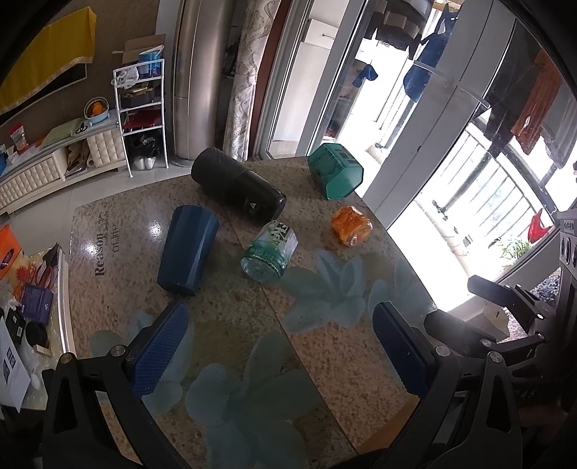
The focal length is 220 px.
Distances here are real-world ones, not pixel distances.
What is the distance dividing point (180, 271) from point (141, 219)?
17.2 centimetres

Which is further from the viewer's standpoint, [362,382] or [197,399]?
[362,382]

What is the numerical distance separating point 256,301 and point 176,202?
24.2 centimetres

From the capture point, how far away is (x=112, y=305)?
24.9 cm

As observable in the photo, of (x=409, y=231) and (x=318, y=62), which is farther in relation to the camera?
(x=409, y=231)

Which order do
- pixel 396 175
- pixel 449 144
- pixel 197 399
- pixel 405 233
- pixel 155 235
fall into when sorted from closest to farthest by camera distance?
1. pixel 197 399
2. pixel 155 235
3. pixel 449 144
4. pixel 396 175
5. pixel 405 233

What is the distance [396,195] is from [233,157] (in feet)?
4.09

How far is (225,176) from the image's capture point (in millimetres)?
358

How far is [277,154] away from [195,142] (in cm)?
67.9

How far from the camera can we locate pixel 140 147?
4.150 feet

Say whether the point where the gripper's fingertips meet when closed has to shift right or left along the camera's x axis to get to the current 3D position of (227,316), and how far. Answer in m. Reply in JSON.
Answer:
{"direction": "left", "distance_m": 0.081}

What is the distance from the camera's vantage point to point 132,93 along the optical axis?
896 millimetres

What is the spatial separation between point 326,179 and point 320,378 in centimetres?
36.5

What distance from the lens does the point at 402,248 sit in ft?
5.06

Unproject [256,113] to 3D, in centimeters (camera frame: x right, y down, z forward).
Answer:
(-20.2, -93.2, 144.2)

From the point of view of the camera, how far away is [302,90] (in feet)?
4.63

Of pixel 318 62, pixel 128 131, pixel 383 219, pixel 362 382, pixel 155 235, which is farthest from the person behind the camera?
pixel 318 62

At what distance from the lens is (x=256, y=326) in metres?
0.30

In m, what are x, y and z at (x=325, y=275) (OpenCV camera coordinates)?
(0.071, 0.061, 0.373)

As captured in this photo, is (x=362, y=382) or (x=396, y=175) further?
(x=396, y=175)

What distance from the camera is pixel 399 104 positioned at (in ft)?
6.37

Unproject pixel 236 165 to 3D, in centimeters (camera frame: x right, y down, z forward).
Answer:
(-8.3, -13.2, 37.1)

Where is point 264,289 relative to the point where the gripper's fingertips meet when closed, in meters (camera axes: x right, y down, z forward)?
(-0.030, 0.041, 0.203)

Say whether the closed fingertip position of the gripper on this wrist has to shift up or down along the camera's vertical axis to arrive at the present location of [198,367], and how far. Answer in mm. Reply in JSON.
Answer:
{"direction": "down", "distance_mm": 134}

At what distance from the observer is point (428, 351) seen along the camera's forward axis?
66 millimetres

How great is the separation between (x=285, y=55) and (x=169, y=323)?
1.60 metres

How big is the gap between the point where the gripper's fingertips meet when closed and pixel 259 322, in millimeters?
193
